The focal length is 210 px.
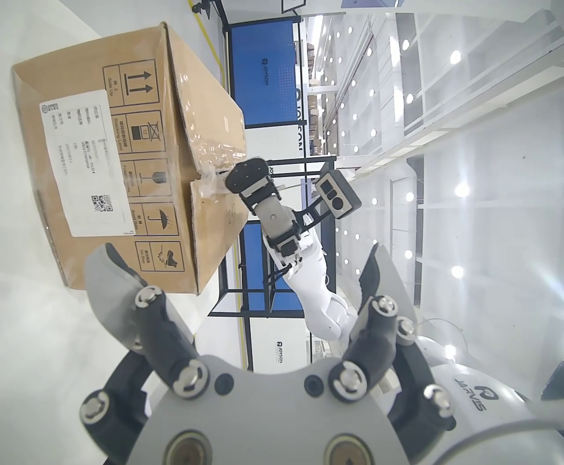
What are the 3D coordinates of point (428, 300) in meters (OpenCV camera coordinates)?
(3.642, 1.486, 4.686)

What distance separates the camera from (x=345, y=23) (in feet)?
13.038

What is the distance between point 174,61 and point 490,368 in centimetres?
580.8

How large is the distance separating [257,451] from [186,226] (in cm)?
18.1

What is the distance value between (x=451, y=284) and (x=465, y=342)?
3.777ft

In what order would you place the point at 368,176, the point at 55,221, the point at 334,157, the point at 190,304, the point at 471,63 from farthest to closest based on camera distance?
the point at 368,176 → the point at 471,63 → the point at 334,157 → the point at 190,304 → the point at 55,221

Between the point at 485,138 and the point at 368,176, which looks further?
the point at 368,176

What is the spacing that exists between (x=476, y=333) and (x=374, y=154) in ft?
13.895

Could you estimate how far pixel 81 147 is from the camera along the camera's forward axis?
0.584 ft

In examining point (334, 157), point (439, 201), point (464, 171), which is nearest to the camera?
point (334, 157)

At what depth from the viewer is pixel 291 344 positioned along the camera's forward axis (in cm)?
339.5

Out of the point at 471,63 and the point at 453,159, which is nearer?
the point at 471,63

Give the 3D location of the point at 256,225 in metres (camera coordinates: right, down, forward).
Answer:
(-0.193, -0.162, 3.139)

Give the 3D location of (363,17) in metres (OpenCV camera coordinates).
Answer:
(1.786, -4.167, 3.698)

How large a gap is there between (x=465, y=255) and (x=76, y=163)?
5.346 metres

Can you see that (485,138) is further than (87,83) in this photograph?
Yes

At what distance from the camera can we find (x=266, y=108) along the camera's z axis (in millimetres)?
2978

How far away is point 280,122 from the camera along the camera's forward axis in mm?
3009

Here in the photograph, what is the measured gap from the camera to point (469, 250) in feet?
12.301

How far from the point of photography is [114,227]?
0.660ft

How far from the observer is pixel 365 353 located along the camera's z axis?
6.2cm

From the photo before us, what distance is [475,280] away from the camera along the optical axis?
3678mm

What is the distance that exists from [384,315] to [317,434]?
1.71 inches
